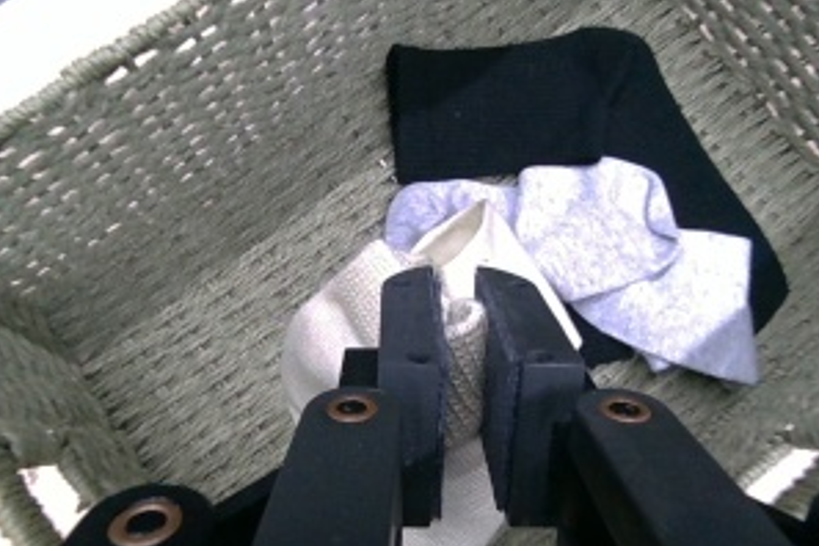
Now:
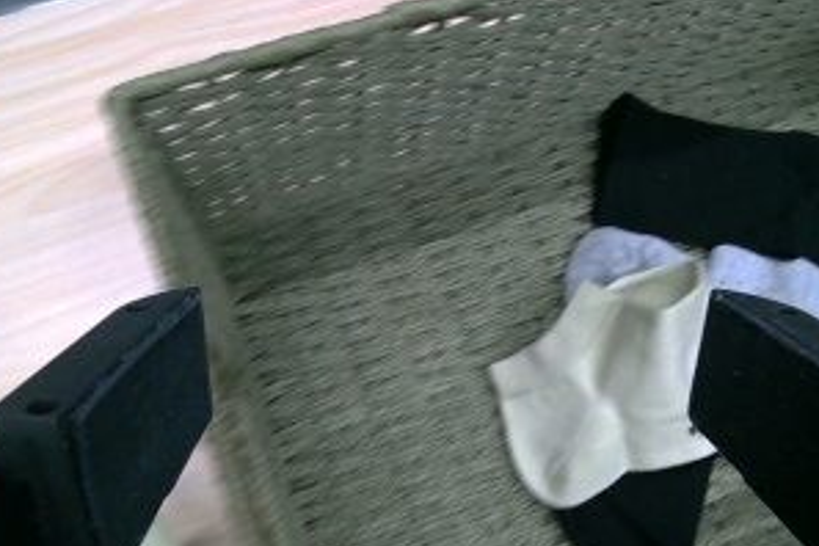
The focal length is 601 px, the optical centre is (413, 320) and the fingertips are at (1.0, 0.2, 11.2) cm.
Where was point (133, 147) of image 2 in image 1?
out of view
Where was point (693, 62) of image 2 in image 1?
out of view
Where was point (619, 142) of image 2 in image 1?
[400, 97]
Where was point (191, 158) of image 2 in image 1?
out of view
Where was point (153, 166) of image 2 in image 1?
out of view
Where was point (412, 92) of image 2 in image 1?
[152, 127]
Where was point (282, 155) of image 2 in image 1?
[54, 223]
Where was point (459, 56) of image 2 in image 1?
[176, 82]
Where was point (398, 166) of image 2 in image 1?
[194, 188]
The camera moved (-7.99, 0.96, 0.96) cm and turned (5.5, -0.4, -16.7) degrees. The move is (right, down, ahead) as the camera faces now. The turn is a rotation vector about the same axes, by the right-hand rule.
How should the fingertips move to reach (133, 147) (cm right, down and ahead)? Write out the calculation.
Same point in image 1: out of view, so can't triangulate
Depth: about 17.9 cm
Right of the camera = (x - centre x) * depth / focal length = (133 - 413) * 17.9 / 601 = -8.3 cm
Down from the camera = (y - centre y) * depth / focal length = (147 - 320) * 17.9 / 601 = -5.2 cm
Offset = (right, down, depth) - fingertips = (-8.3, -5.2, 17.9) - (1.0, 0.2, 11.2) = (-9.3, -5.4, 6.7) cm
Between the fingers? no
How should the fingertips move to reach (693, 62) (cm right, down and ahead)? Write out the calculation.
Same point in image 1: out of view, so can't triangulate
Depth: about 30.3 cm
Right of the camera: about 14.3 cm
Down from the camera: about -13.2 cm
Offset = (right, down, depth) - fingertips = (14.3, -13.2, 30.3) - (1.0, 0.2, 11.2) = (13.3, -13.4, 19.1) cm
Between the fingers? no
